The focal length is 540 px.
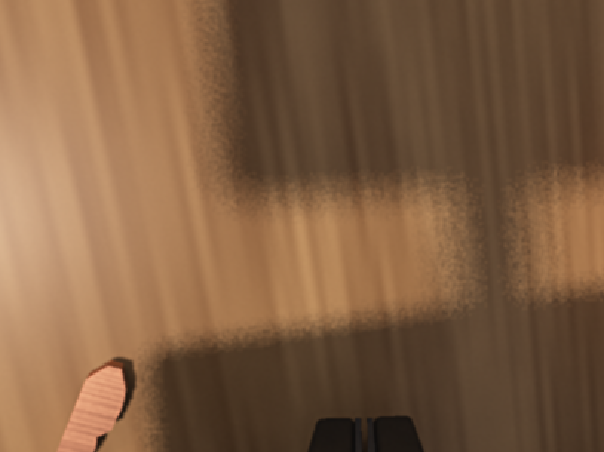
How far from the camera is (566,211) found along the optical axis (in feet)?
0.326

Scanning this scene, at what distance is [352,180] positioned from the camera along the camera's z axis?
91 millimetres

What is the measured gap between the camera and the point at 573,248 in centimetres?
10.1

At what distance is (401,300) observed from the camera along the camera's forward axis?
96 mm

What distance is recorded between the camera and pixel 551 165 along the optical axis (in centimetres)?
9.8

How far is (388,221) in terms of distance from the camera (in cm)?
9.3

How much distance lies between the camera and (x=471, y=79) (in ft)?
0.303

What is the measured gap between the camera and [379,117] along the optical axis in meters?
0.090
